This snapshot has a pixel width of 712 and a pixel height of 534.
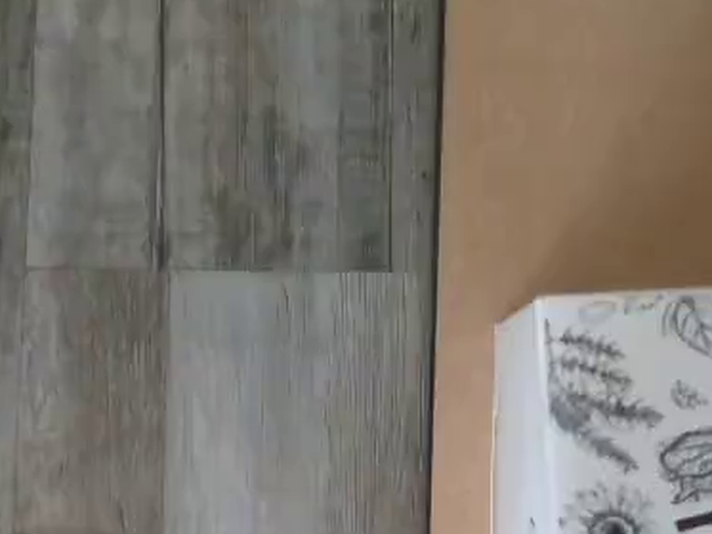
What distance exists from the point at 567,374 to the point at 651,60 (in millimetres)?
209

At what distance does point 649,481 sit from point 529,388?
32mm

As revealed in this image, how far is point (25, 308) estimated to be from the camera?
17.05 inches

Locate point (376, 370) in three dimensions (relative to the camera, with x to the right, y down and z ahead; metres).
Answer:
(0.008, 0.038, 0.425)

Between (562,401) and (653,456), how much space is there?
0.050 ft

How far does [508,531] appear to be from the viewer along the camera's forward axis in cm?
24.7

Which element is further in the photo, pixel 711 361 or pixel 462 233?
pixel 462 233

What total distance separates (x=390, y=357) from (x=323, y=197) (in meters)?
0.065

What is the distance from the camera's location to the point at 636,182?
0.351m

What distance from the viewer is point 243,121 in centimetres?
43.5

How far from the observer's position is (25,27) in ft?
1.450

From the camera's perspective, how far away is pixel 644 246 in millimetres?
349

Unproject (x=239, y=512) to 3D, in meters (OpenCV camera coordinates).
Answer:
(-0.042, 0.089, 0.423)

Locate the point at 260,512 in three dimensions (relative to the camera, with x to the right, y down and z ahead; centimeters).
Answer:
(-3.4, 8.9, 42.3)

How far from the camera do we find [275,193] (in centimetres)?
43.2

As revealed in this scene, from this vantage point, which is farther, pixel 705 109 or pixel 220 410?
pixel 220 410

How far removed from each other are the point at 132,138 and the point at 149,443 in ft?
0.371

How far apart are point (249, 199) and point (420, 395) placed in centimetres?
9.7

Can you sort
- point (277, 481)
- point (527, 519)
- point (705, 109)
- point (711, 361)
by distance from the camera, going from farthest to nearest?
point (277, 481)
point (705, 109)
point (527, 519)
point (711, 361)

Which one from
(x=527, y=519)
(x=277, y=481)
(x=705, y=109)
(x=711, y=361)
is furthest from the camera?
(x=277, y=481)

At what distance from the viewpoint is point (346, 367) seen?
42.6 cm

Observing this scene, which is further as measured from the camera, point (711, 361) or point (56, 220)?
point (56, 220)

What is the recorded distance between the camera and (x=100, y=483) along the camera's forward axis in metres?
0.426
